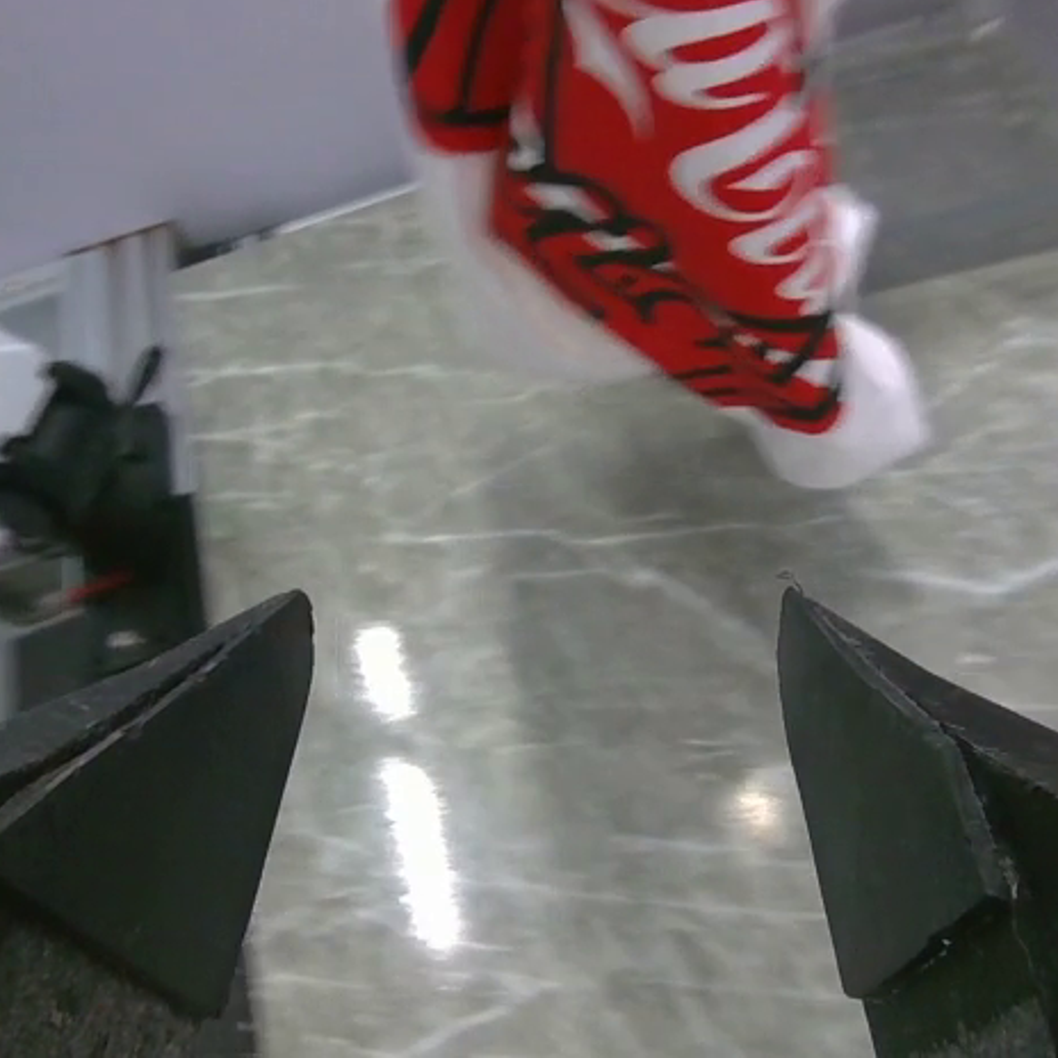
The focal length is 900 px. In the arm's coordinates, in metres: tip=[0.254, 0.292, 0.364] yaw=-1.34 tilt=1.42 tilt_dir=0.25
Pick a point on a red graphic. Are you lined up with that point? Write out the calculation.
Red graphic: pixel (657, 128)
Going straight down, the gripper lands at: (652, 900)
Offset right in the picture ≈ 0.026 m
Offset up in the picture ≈ 0.151 m
Picture right, in the arm's axes = (cos(yaw), sin(yaw)) = (cos(-1.34), sin(-1.34)) = (0.229, -0.973)
Picture up, in the arm's axes = (-sin(yaw), cos(yaw)) = (0.973, 0.229)
Move = offset right × picture right + offset up × picture up = 0.026 × (0.229, -0.973) + 0.151 × (0.973, 0.229) = (0.153, 0.009) m
Target = tip + move = (0.254, 0.292) + (0.153, 0.009) = (0.407, 0.301) m
Length of the move = √(0.153² + 0.009²) = 0.153 m
Lined up (within 0.02 m)? 0.153 ≥ 0.02, so no
